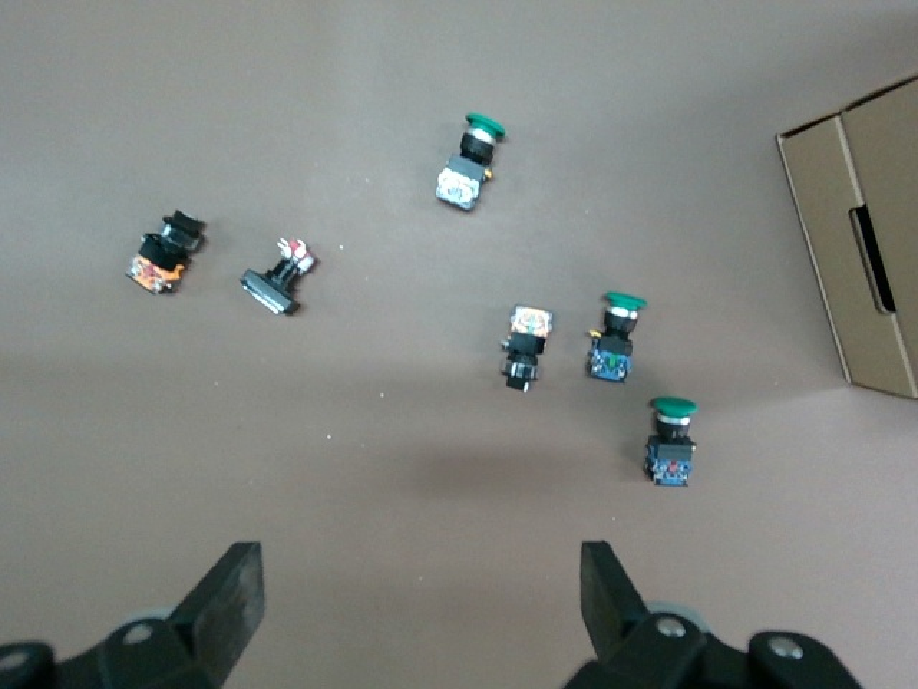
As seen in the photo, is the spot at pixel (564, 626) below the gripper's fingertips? yes
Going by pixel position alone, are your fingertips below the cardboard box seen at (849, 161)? yes
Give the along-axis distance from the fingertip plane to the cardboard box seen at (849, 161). 27.2 centimeters
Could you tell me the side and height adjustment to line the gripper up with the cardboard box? right: 30.7 centimeters, up: 17.0 centimeters
